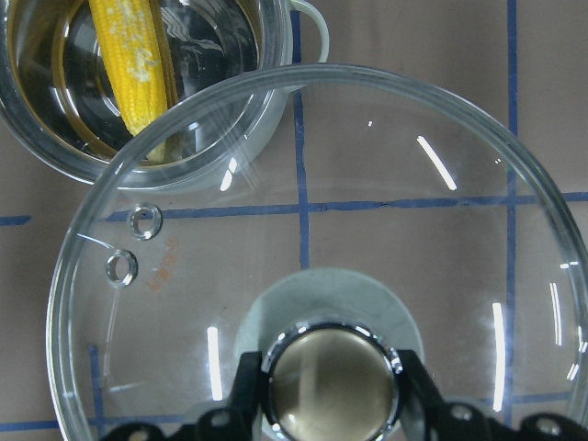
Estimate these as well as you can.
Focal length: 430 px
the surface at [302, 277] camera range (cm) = 16.4
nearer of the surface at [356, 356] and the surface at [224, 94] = surface at [356, 356]
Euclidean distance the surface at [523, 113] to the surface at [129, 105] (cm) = 41.1
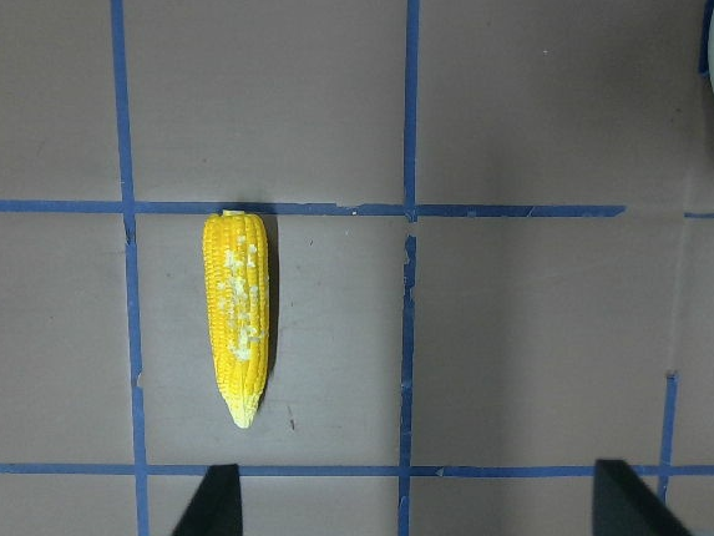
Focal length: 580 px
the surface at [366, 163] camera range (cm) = 48.5
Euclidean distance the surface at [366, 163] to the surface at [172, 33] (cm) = 18.8
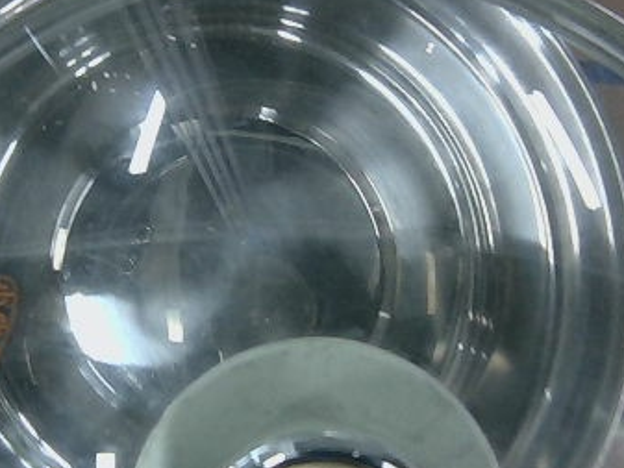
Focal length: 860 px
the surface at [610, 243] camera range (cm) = 23.9
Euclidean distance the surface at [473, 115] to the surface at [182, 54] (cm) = 8.1
